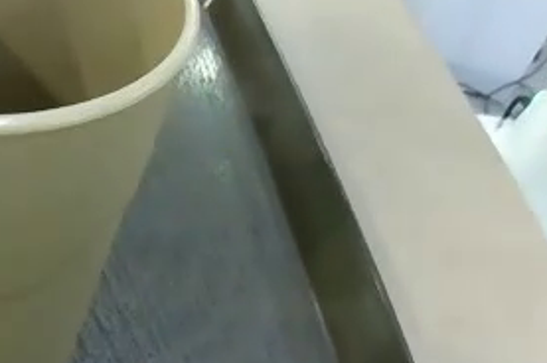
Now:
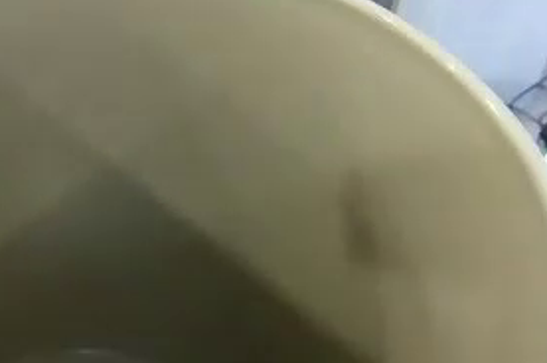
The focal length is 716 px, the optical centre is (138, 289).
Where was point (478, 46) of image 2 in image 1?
[469, 34]
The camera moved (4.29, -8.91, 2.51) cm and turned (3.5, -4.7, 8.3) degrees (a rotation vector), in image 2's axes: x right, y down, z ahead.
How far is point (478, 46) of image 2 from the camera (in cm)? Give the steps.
In image 1: (469, 34)
Lens distortion: too large to triangulate
Depth ≈ 183.7 cm
